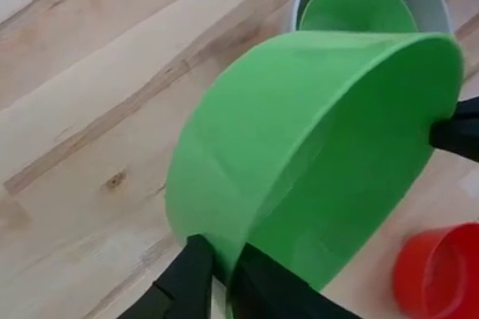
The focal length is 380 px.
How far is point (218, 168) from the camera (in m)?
0.10
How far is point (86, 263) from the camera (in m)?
0.29
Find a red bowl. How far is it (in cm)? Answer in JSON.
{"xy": [456, 272], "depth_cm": 39.5}
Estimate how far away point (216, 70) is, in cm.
32.5
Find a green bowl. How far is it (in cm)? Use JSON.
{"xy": [268, 127], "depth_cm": 9.4}
